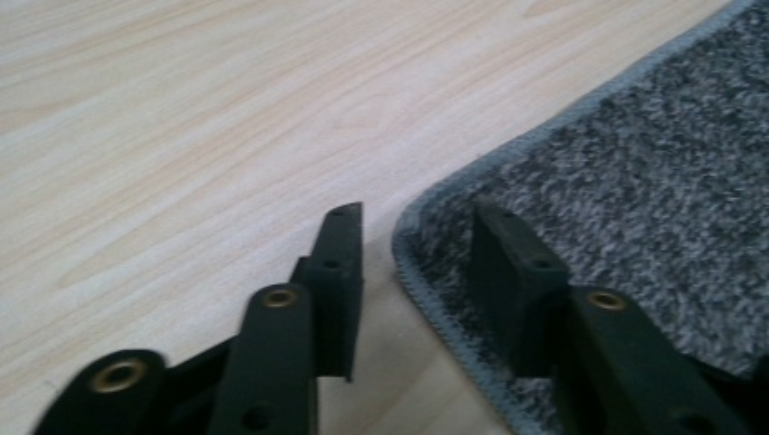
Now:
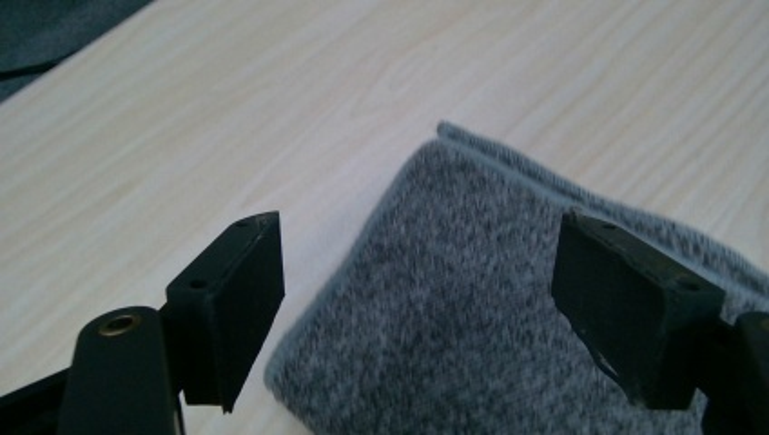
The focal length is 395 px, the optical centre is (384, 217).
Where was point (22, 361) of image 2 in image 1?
[218, 148]
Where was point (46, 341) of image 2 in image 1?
[251, 129]
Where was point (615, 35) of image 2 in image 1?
out of view
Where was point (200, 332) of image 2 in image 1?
on the gripper
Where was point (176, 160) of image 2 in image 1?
out of view
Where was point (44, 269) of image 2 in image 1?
[241, 45]
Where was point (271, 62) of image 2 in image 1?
out of view
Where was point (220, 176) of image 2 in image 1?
out of view
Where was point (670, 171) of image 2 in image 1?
out of view
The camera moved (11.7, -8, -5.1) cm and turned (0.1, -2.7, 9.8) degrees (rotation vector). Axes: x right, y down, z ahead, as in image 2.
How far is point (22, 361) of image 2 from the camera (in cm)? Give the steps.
Match in image 1: (218, 148)
Lens distortion: small
Corrected for the turn = (218, 148) rotated by (-0.1, 2.7, -9.8) degrees = (230, 177)
Shift in x = 230 - 22 = 208 px
Pixels from centre = 230 - 384 = -154 px
Depth = (focal length * move right - pixels from centre * move ahead) / shift = (395 * 11.7 - (-154) * (-5.1)) / 208 = (4621.5 - 785.4) / 208 = 3836.1 / 208 = 18.4 cm
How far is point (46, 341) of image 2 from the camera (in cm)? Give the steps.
Match in image 1: (251, 129)
Lens distortion: small
Corrected for the turn = (251, 129) rotated by (-0.1, 2.7, -9.8) degrees = (259, 153)
Shift in x = 259 - 46 = 213 px
Pixels from centre = 259 - 384 = -125 px
Depth = (focal length * move right - pixels from centre * move ahead) / shift = (395 * 11.7 - (-125) * (-5.1)) / 213 = (4621.5 - 637.5) / 213 = 3984 / 213 = 18.7 cm
